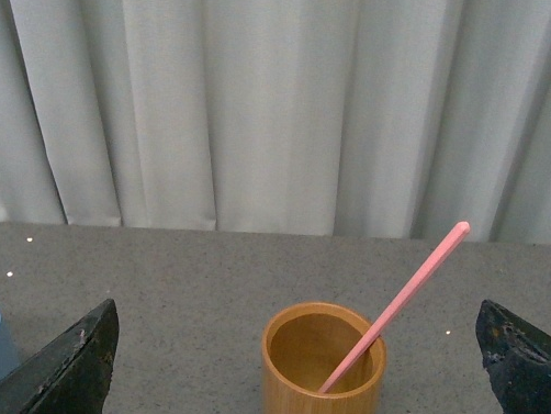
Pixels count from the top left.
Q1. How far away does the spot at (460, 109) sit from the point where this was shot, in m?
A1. 0.595 metres

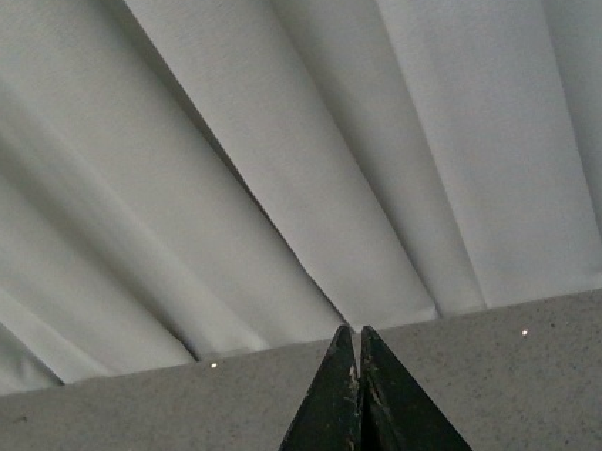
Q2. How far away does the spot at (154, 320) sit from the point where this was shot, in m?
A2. 0.591 metres

